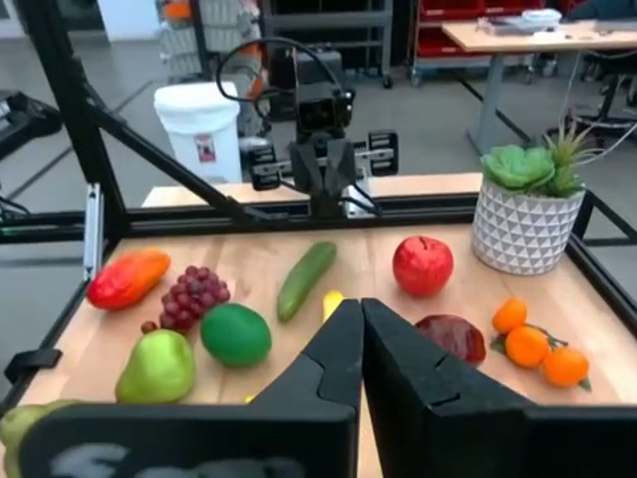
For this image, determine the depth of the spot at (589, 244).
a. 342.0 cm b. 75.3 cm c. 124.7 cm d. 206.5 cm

d. 206.5 cm

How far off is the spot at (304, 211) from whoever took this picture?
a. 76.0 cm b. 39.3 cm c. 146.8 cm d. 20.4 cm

a. 76.0 cm

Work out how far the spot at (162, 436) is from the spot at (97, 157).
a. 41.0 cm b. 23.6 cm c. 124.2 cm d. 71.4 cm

d. 71.4 cm

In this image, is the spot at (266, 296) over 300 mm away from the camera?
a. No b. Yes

b. Yes

